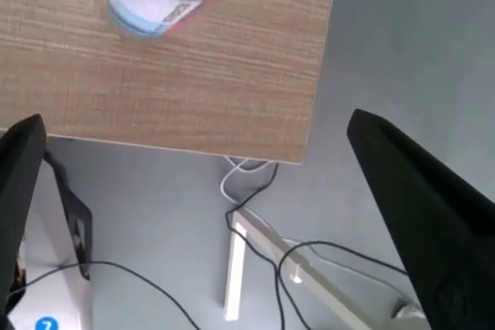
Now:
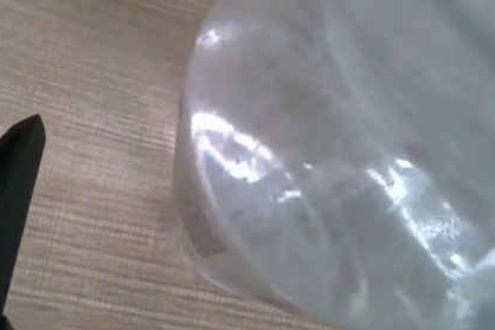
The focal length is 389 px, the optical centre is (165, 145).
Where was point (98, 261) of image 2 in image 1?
[54, 14]
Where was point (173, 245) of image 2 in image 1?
[105, 1]
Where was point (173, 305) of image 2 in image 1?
[108, 42]
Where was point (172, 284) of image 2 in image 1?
[107, 28]
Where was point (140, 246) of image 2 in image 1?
[82, 3]
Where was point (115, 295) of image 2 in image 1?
[68, 35]
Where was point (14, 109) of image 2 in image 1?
out of view
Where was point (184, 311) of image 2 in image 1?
[116, 45]
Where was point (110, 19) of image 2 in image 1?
out of view
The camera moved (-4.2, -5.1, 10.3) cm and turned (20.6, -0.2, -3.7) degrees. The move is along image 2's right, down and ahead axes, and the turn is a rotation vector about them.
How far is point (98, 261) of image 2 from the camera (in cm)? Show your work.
Same point in image 1: (54, 14)
Lens distortion: small
Without the rotation = (54, 14) rotated by (-20.6, 0.2, 3.7) degrees = (65, 152)
Parallax in y = 152 - 261 = -109 px
Pixels from centre = 152 - 145 = 7 px
Depth = (focal length · move down - pixels from centre · move ahead) / parallax = (389 · (-5.1) - 7 · 10.3) / (-109) = (-1983.9 - 72.1) / (-109) = -2056 / (-109) = 18.9 cm
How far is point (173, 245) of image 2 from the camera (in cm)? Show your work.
Same point in image 1: (105, 1)
Lens distortion: small
Without the rotation = (105, 1) rotated by (-20.6, 0.2, 3.7) degrees = (115, 144)
Parallax in y = 144 - 245 = -101 px
Pixels from centre = 144 - 145 = -1 px
Depth = (focal length · move down - pixels from centre · move ahead) / parallax = (389 · (-5.1) - (-1) · 10.3) / (-101) = (-1983.9 - (-10.3)) / (-101) = -1973.6 / (-101) = 19.5 cm
